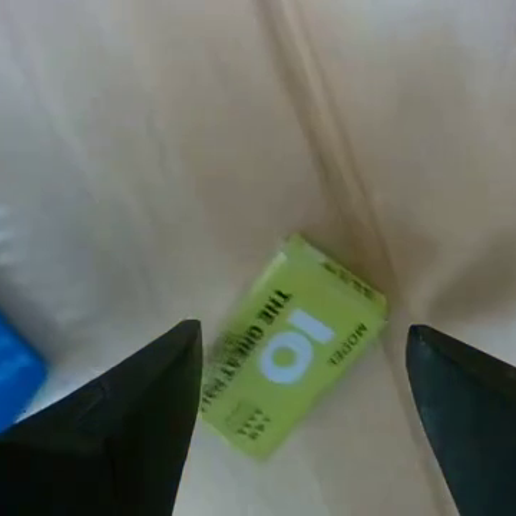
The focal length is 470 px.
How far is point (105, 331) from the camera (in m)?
0.17
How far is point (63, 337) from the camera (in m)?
0.17
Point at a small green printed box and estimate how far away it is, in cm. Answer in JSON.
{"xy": [306, 323], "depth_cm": 11.4}
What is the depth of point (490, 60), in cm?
12.0
